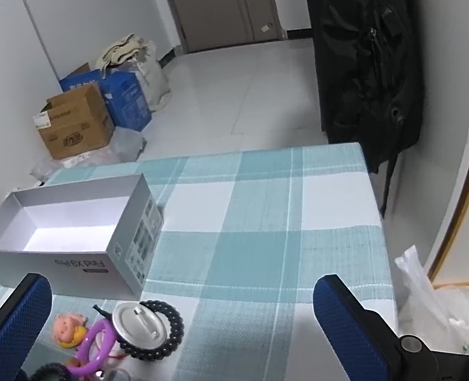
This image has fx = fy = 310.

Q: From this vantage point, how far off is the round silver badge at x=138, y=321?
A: 19.8 centimetres
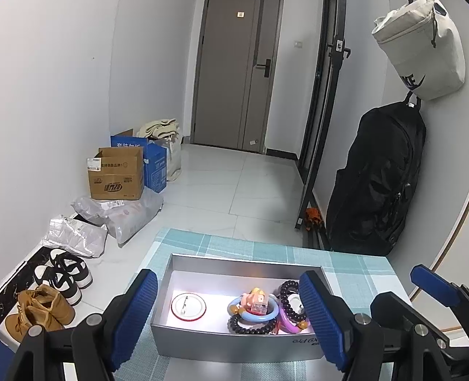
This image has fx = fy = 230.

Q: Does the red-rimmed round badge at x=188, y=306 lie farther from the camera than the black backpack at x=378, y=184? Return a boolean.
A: False
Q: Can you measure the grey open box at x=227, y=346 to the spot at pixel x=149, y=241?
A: 88.7 centimetres
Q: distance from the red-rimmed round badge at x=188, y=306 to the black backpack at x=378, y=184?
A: 47.2 centimetres
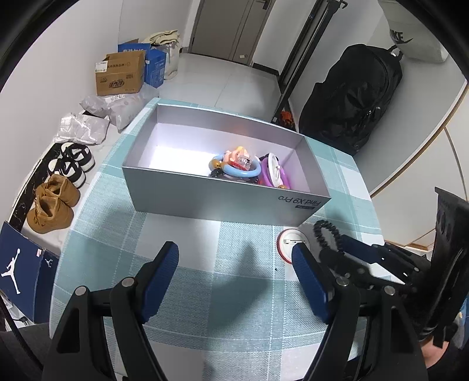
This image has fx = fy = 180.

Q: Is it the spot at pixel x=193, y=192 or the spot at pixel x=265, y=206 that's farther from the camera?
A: The spot at pixel x=265, y=206
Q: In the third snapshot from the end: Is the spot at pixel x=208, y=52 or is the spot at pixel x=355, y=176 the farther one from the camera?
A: The spot at pixel x=208, y=52
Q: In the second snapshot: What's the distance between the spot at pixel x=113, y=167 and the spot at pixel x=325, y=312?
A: 105.0 centimetres
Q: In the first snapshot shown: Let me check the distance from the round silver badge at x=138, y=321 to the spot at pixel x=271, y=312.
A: 9.3 centimetres
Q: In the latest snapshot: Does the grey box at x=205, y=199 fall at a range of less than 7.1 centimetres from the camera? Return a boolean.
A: False
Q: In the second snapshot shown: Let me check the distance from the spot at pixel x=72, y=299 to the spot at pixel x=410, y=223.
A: 105.5 centimetres
